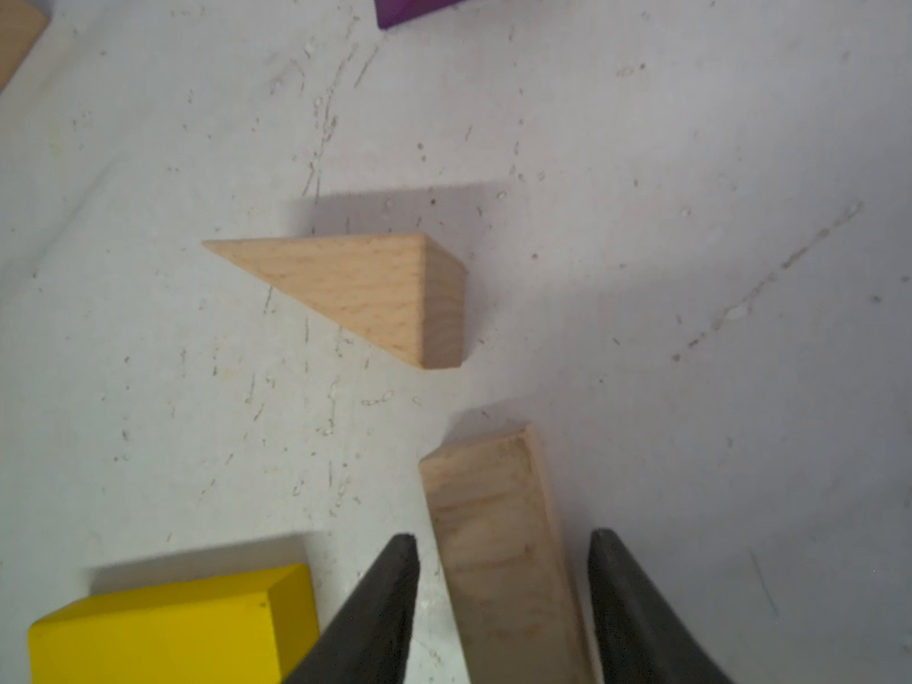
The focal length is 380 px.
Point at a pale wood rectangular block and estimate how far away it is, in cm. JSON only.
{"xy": [492, 504], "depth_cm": 8.6}
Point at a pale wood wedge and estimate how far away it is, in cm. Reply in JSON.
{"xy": [372, 289], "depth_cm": 9.0}
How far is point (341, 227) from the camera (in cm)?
11.8
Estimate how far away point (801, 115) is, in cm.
9.5
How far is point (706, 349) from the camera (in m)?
0.10
